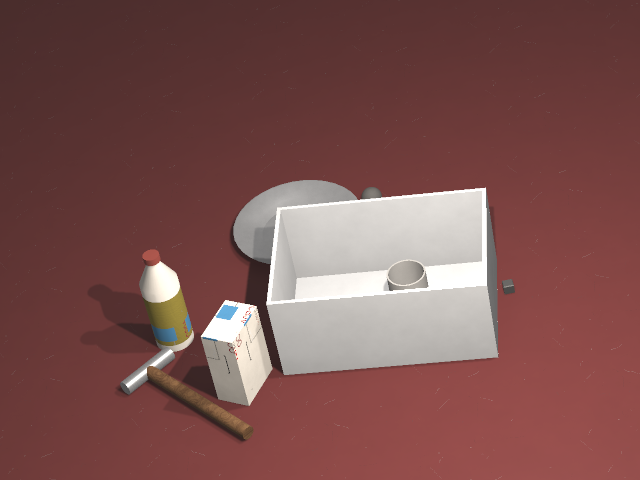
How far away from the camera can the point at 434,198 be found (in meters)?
3.671

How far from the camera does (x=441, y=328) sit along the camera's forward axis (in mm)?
3532

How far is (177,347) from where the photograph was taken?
3.716 m

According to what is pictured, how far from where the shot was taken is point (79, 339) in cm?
379.2

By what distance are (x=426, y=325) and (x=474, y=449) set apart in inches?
9.62

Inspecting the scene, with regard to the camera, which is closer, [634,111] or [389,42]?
[634,111]

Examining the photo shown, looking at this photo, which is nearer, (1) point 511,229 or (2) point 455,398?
(2) point 455,398

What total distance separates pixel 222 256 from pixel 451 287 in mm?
596

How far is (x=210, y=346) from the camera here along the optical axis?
3516 millimetres

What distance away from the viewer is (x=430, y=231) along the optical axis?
3722mm

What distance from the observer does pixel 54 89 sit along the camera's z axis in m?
4.426

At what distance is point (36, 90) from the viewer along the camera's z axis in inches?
174.58

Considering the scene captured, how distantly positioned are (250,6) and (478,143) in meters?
0.764

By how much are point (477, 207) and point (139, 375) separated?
675 millimetres

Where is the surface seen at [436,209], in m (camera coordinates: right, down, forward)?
(0.210, -0.055, 3.688)

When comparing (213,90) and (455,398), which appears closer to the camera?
(455,398)

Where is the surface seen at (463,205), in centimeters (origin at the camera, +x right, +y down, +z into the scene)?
(25.7, -6.2, 367.8)

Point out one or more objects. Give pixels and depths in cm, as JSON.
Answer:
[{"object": "box", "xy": [236, 352], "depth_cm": 350.4}]
